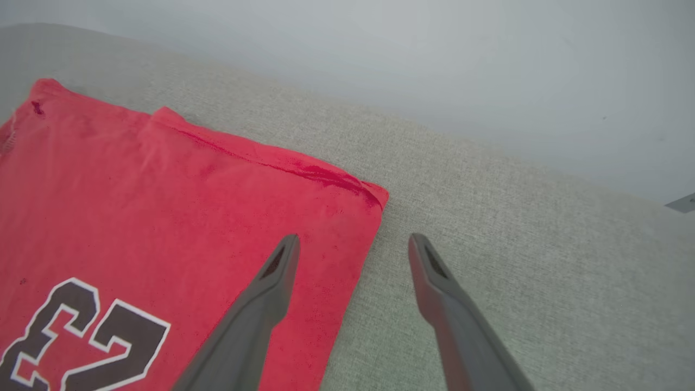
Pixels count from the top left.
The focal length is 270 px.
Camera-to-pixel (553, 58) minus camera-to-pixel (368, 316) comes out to 8.1 centimetres.
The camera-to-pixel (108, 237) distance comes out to 20.1 centimetres.
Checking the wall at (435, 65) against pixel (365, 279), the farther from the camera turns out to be the wall at (435, 65).
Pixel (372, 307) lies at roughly 18.0 centimetres from the camera.
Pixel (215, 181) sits 22.5 centimetres from the camera.
